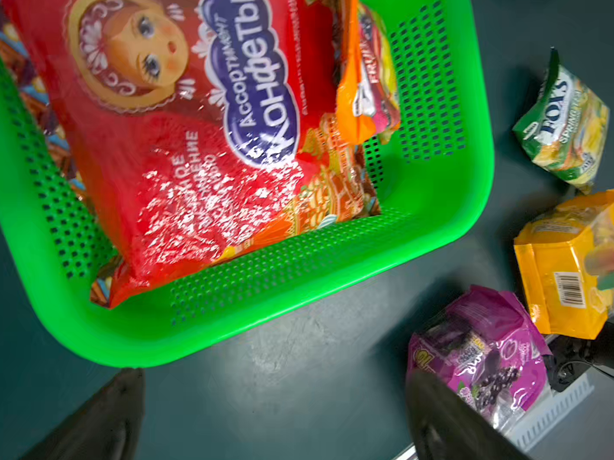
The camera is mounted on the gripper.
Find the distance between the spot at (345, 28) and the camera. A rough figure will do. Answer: 0.18 meters
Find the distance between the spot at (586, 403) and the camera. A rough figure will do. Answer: 0.45 meters
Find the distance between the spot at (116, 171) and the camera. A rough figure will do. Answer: 0.15 meters
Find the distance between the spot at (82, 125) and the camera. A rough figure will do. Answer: 0.14 meters
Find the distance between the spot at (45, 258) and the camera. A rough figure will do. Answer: 0.14 meters
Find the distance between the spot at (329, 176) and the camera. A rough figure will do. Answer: 0.22 meters
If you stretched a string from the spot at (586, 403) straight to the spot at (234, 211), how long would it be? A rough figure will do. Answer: 0.55 meters
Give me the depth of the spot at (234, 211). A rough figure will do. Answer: 0.18 meters
